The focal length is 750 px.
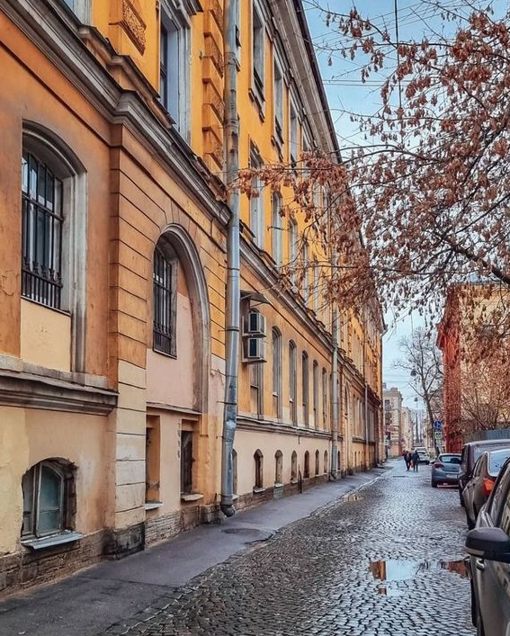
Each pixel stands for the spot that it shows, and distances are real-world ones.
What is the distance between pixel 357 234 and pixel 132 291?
3542 millimetres

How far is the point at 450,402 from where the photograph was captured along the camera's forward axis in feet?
138

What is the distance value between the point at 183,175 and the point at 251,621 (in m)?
7.93

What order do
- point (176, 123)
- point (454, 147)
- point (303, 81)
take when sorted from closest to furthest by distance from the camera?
point (454, 147) → point (176, 123) → point (303, 81)

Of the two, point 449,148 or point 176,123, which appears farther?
point 176,123

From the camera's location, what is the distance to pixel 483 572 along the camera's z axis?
450 centimetres

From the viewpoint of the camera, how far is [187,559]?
9921 mm

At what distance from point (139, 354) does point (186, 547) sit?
287 cm

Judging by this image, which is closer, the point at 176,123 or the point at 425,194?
the point at 425,194

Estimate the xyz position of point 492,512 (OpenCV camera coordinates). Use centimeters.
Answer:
(158, 129, 490)

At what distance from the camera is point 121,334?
1009 cm

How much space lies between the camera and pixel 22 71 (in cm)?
818

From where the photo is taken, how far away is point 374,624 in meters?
6.42

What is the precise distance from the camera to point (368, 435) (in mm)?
54897

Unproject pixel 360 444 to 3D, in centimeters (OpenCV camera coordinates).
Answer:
(675, 813, 4772)

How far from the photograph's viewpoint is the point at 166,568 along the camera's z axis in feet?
30.3

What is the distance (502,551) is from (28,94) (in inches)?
276

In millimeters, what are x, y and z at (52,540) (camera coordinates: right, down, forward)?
(-2154, 2375, 8185)

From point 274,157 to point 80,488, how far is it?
48.0 feet

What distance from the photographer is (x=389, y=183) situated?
308 inches

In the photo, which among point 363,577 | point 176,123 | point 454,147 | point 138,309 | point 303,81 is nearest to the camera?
point 454,147

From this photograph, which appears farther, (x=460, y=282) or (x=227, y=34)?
(x=227, y=34)

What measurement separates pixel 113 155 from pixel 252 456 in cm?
918
